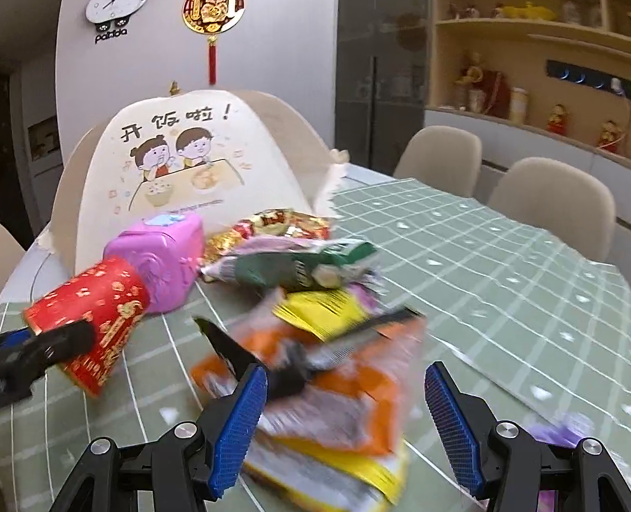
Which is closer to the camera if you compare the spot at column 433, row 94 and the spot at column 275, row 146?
spot at column 275, row 146

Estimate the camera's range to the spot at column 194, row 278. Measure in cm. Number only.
31.5

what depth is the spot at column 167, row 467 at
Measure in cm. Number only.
5.5

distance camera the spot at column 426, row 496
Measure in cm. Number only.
13.2

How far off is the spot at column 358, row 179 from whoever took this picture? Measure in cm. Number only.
70.6

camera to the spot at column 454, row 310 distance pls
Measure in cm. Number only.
28.3

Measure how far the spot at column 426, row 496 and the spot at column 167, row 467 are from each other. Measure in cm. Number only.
15.4

